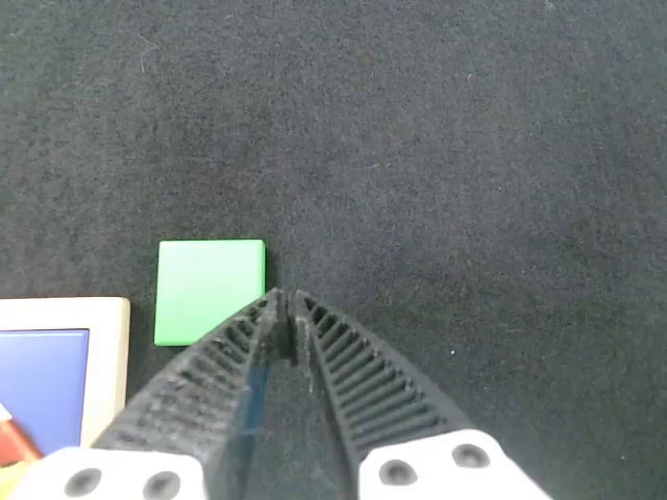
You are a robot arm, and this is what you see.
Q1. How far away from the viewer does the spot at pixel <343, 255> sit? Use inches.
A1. 6.7 inches

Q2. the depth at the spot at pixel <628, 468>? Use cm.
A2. 15.8 centimetres

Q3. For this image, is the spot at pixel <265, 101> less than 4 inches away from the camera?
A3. no

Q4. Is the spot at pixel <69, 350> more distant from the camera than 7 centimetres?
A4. yes

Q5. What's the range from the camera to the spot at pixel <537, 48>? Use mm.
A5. 189 millimetres

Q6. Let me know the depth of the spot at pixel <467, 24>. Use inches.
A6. 7.5 inches

